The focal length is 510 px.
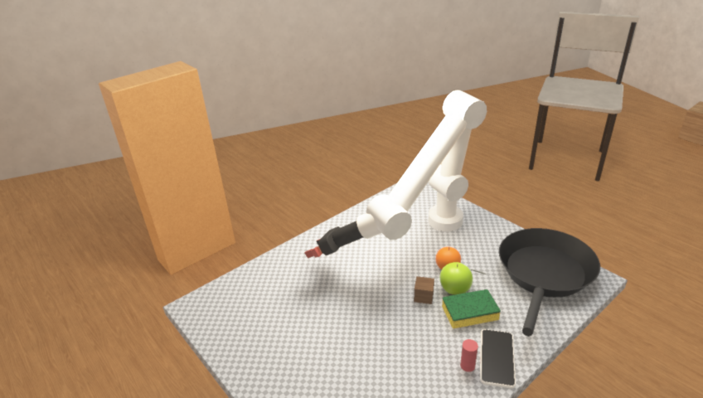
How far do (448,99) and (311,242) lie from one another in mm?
540

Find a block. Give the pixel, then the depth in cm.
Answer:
(424,290), 119.7 cm

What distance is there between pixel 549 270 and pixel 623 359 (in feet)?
3.181

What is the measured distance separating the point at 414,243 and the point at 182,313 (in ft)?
2.061

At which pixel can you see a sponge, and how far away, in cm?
(471, 308), 115.7 cm

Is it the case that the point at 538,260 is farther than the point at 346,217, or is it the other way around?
the point at 346,217

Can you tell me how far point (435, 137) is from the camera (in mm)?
1244

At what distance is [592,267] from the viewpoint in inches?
49.50

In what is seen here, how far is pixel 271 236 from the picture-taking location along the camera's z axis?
8.890 ft

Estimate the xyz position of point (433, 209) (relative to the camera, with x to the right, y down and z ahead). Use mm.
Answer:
(240, 30, 1481)

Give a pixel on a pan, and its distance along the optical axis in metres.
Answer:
(547, 266), 1.301 metres

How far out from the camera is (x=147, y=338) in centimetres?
215.9

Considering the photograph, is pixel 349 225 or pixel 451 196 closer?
pixel 349 225

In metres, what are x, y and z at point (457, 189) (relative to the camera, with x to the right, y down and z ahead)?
(0.287, -0.026, 1.378)

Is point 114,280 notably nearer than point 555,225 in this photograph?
Yes

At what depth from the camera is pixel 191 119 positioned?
223.1 cm

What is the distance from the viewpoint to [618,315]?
2.144m

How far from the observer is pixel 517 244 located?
136.0 centimetres

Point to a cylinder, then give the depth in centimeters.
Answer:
[468, 355], 102.5 centimeters

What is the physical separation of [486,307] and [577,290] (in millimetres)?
226

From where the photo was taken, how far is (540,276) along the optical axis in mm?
1272
